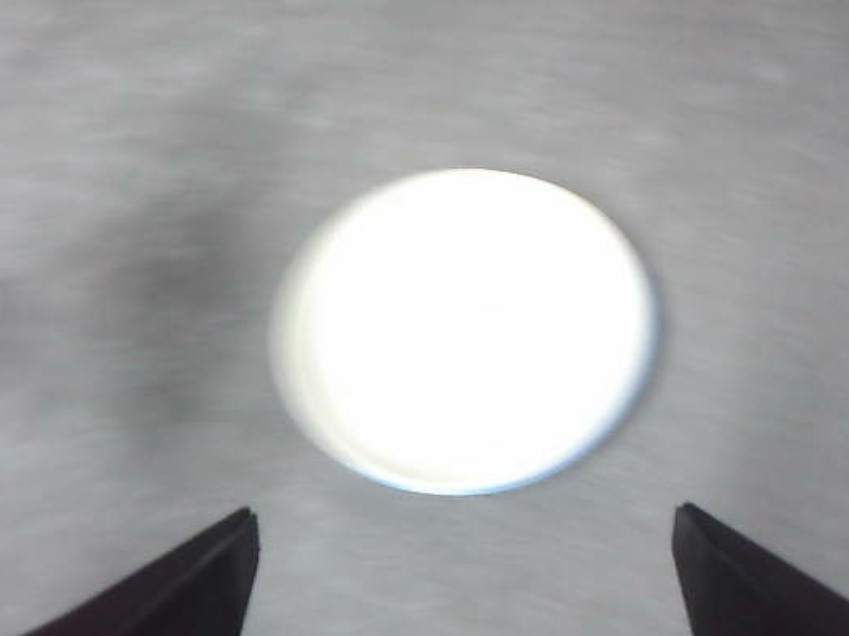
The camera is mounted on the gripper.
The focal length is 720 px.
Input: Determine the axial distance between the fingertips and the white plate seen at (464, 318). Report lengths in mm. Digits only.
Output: 313
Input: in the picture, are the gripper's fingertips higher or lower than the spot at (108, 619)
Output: Higher.
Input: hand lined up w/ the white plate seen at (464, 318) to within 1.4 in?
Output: No.
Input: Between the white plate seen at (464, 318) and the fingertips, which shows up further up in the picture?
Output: The white plate seen at (464, 318).
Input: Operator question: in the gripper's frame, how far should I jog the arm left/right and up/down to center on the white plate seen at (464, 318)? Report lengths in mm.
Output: left by 1, down by 65
